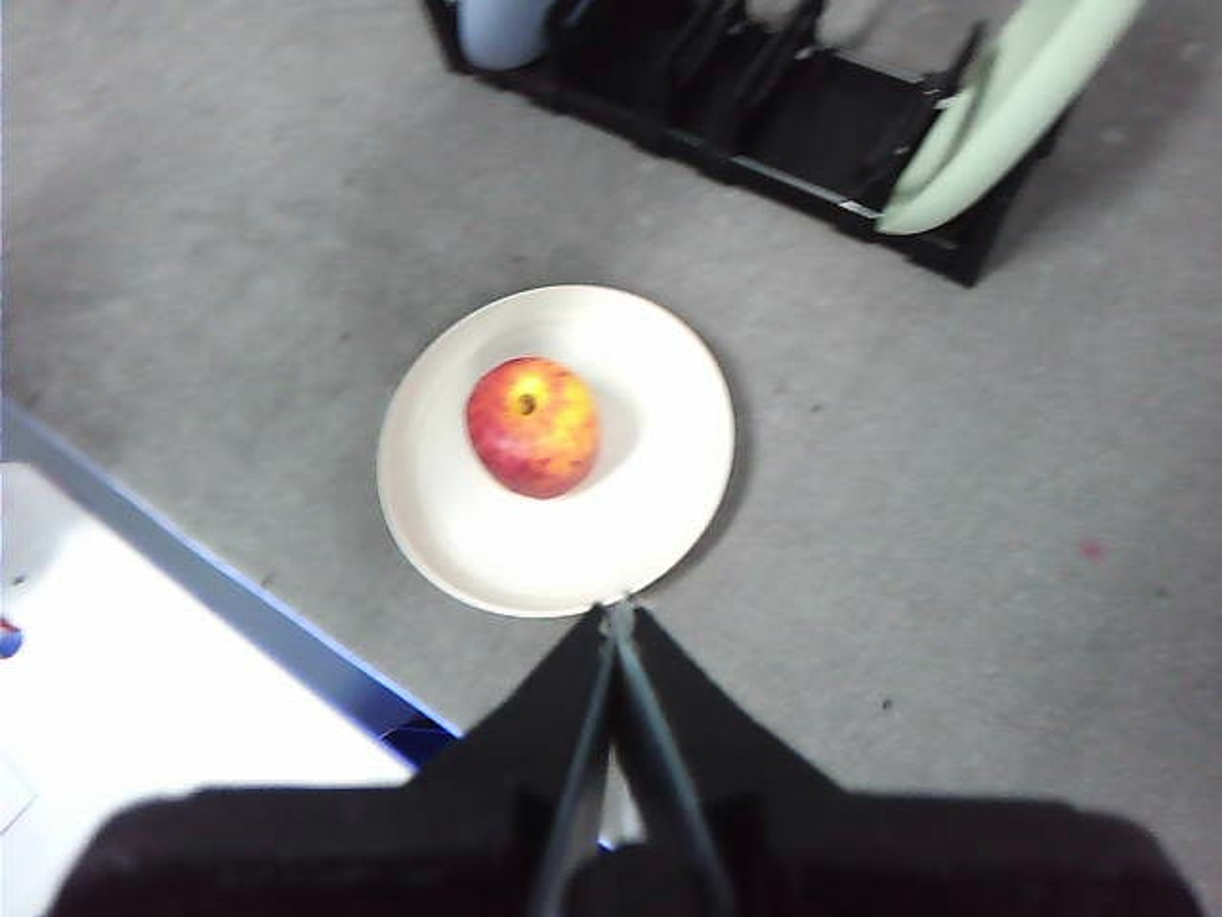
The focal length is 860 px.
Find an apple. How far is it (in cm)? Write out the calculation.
Location: (531, 411)
Edges: (484, 375), (585, 476)
Size in the image = √((585 - 484)² + (476 - 375)²) = 143 px
Physical size ≈ 7.6 cm
Depth = focal length · physical size / size in the image = 860 · 7.6 / 143 = 45.7 cm
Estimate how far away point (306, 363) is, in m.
0.553
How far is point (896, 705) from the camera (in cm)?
43.1
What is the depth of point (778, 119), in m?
0.558
